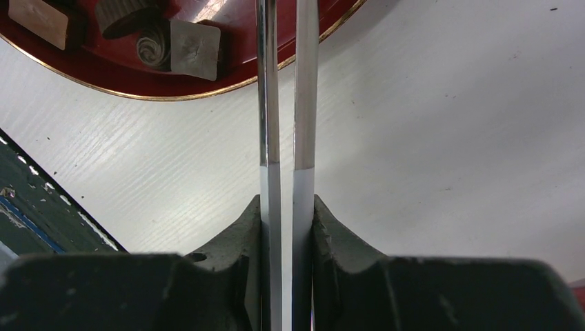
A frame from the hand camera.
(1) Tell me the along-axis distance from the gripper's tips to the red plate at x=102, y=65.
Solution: ~3.2 inches
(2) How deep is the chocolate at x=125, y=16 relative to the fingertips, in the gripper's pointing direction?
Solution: ~2.8 inches
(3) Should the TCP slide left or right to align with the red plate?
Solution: left
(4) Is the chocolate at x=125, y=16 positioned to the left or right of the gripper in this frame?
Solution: left
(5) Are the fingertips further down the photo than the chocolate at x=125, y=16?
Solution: yes
